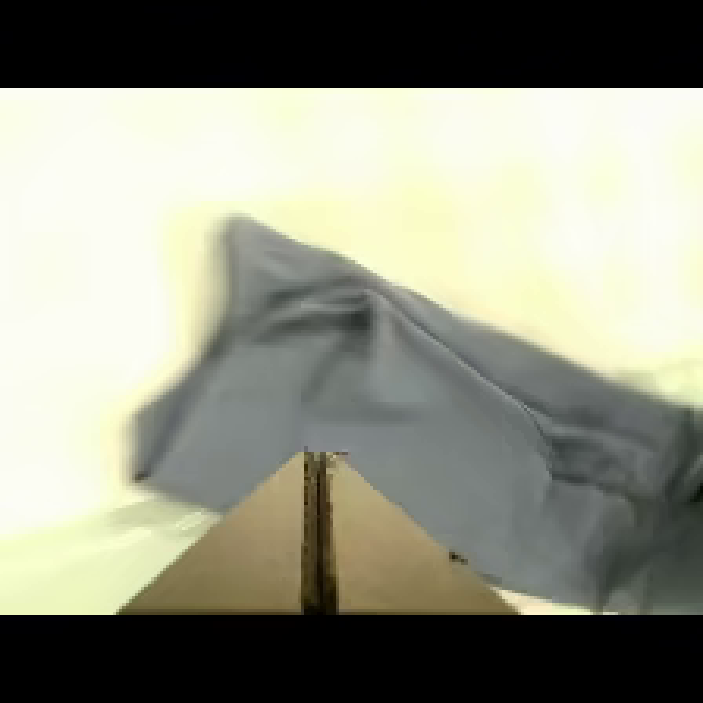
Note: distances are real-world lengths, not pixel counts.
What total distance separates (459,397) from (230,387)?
157mm

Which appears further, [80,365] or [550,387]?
[550,387]

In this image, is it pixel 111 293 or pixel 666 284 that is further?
pixel 666 284

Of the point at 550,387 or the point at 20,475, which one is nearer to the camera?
the point at 20,475

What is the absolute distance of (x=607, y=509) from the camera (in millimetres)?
552

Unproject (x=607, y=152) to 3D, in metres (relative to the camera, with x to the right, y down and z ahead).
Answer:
(0.200, -0.152, 0.539)

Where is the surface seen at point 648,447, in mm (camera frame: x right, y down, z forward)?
(241, 63, 566)

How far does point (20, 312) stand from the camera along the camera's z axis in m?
0.400

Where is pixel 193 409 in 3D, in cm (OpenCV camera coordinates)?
(-7.8, 2.7, 43.9)

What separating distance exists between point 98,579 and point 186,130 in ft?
0.838

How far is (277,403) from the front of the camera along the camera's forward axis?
458 mm

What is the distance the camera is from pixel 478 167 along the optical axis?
501 mm

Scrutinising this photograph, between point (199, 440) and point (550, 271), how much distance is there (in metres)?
0.271

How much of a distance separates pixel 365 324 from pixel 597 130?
227 mm

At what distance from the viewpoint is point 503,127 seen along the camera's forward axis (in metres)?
0.505

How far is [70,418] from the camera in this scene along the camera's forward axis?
0.414m

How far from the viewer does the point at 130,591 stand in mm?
430

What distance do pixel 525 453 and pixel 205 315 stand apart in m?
0.244

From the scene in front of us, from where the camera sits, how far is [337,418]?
1.552 feet

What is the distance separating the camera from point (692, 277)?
0.576m
